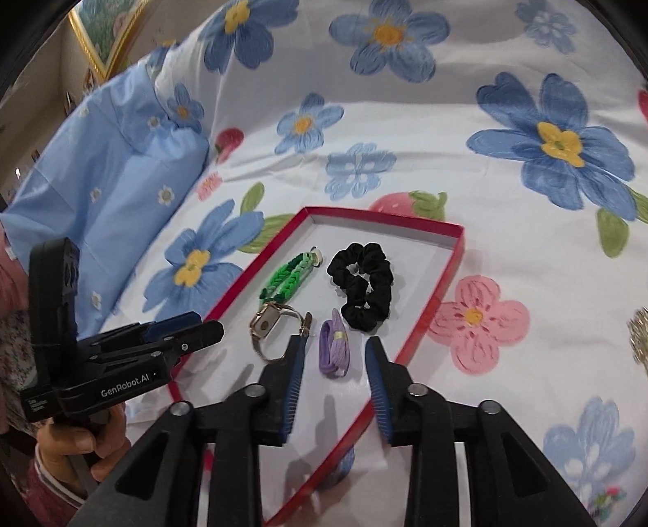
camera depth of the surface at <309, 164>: 15.5 inches
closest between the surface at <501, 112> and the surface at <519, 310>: the surface at <519, 310>
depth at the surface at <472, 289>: 7.1 inches
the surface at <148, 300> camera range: 15.5 inches
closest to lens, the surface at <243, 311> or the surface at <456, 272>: the surface at <456, 272>
